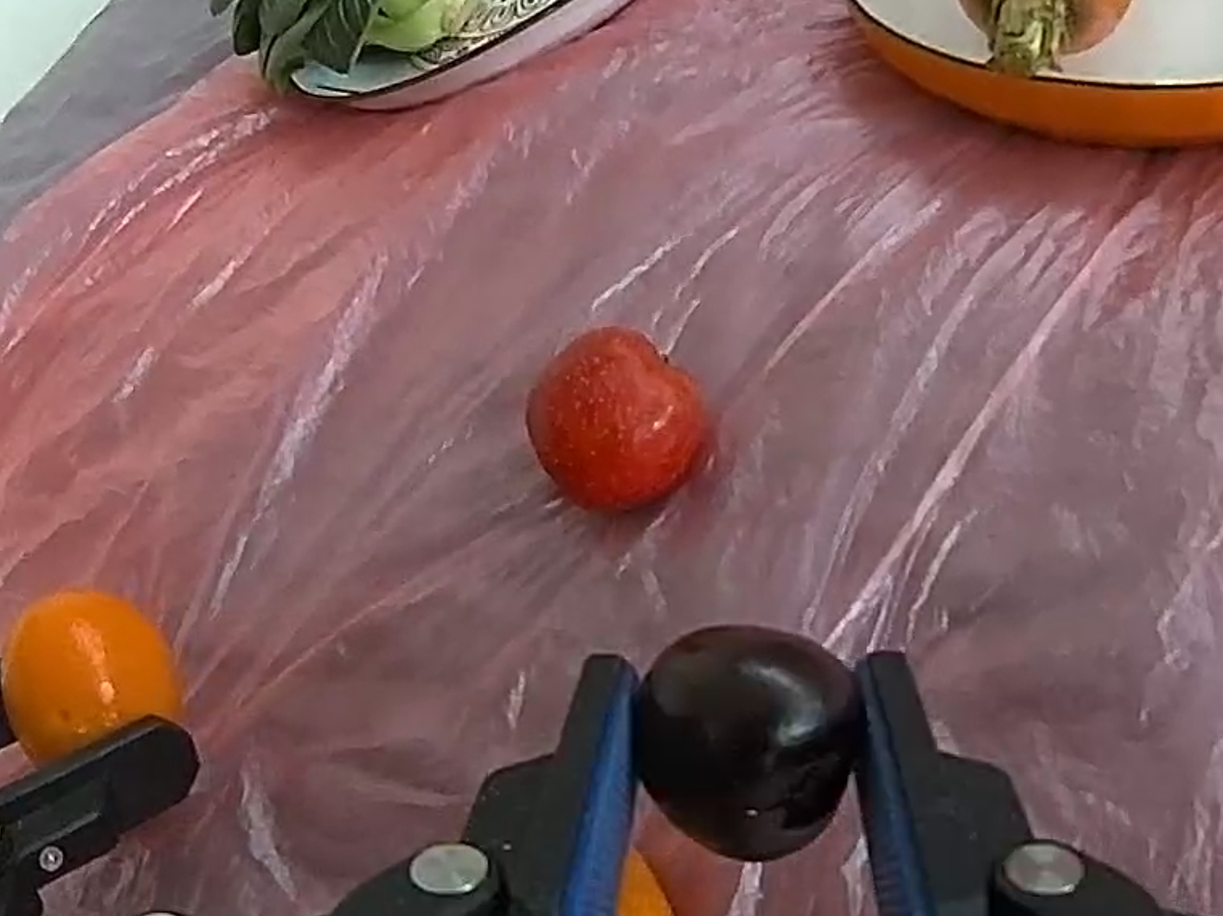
relative to the camera, is the dark purple plum farther or closer than the red apple?
[1] farther
[2] closer
2
Looking at the gripper camera image, is the red apple wider than 2 cm?
[1] No
[2] Yes
2
If the robot picked up the red apple and carried it over to the dark purple plum, would it move up or down in the image?
[1] down
[2] up
1
